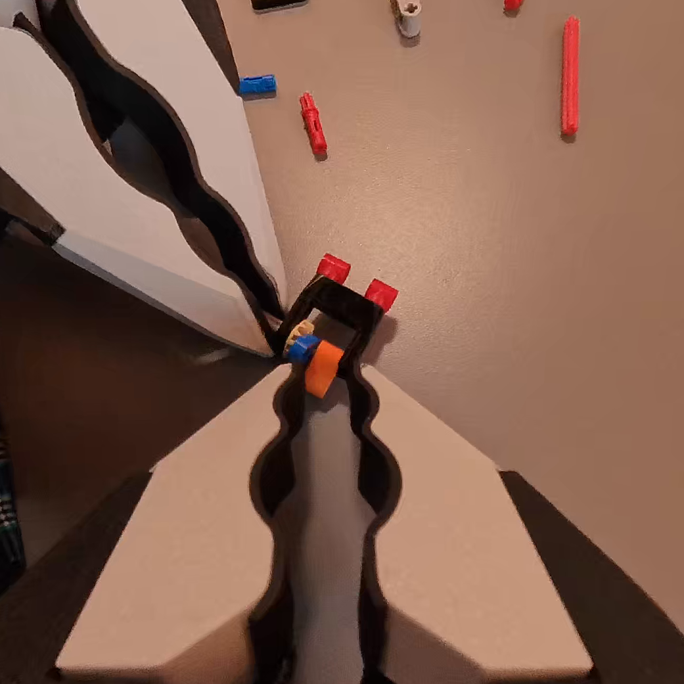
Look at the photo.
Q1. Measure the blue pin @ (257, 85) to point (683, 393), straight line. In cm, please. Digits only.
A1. 17.5

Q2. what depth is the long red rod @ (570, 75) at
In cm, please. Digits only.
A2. 19.7

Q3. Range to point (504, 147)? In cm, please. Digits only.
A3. 19.3

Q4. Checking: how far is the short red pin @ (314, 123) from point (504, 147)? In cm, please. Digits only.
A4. 6.6

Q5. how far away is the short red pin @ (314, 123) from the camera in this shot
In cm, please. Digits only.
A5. 19.8

